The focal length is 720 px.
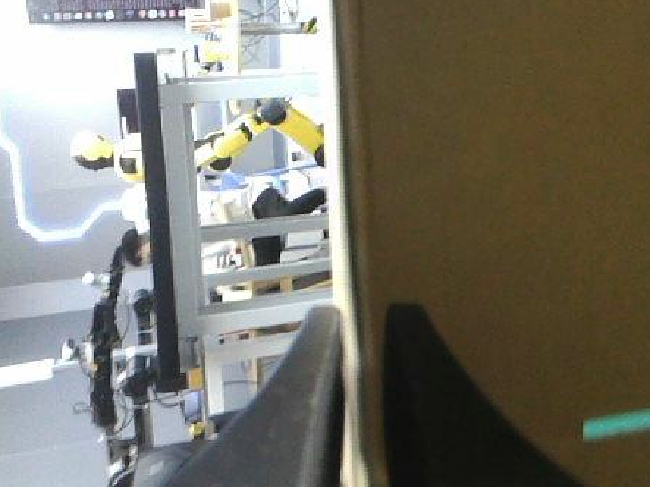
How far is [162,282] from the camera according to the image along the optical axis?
1319mm

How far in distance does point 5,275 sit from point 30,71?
130.2 cm

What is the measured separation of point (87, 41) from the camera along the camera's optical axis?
448.7 centimetres

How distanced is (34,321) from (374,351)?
500.3 cm

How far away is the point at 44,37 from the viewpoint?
175.73 inches

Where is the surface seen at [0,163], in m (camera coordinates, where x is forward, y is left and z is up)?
(4.634, 2.005, 0.507)

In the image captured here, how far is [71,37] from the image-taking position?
4473mm

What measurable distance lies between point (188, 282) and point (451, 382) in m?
1.269

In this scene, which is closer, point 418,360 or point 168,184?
point 418,360

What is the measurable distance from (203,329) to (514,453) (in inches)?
51.44

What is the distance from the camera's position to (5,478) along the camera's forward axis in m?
3.336

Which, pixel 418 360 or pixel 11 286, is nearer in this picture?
pixel 418 360

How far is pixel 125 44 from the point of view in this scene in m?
4.506

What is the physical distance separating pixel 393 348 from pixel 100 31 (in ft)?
15.682

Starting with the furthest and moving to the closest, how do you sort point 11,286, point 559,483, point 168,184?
point 11,286 > point 168,184 > point 559,483

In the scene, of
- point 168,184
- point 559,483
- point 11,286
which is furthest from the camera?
point 11,286

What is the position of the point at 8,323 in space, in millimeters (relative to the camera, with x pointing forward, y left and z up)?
(4751, 1961, -483)

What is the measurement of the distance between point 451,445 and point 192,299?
1.290 metres

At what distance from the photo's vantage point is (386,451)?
0.373 ft

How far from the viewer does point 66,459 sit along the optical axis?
343.4cm

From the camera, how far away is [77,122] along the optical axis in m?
4.608

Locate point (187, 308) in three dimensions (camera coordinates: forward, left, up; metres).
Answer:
(1.344, 0.247, -0.115)
